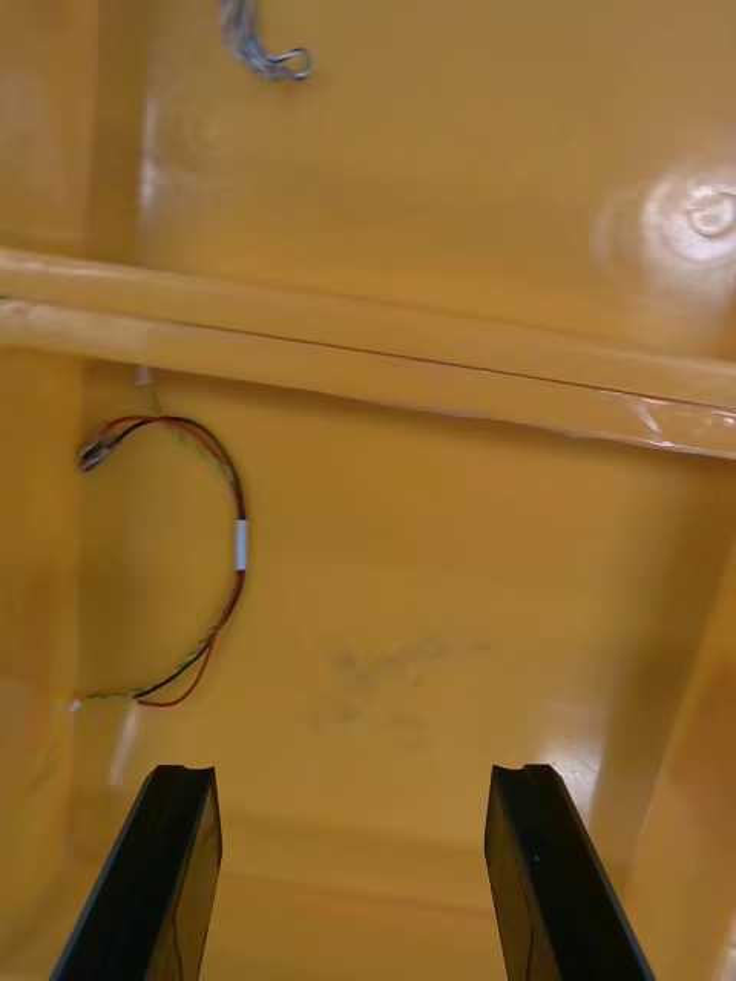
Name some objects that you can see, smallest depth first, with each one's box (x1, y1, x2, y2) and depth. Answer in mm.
1. gray cable: [221, 0, 314, 81], 230 mm
2. yellow plastic bin: [0, 0, 736, 981], 255 mm
3. red and black cable: [78, 415, 247, 708], 270 mm

